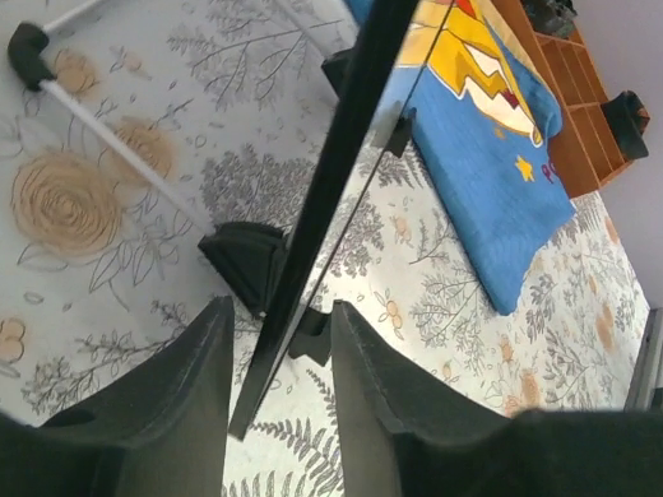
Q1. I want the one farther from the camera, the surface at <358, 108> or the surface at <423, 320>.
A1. surface at <423, 320>

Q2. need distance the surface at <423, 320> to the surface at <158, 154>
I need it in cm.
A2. 18.9

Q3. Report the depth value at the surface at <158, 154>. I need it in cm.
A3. 22.5

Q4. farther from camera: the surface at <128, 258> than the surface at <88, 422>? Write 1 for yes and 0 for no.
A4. 1

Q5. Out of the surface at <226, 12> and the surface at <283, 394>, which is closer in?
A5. surface at <283, 394>

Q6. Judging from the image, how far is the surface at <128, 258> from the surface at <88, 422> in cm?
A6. 14.1

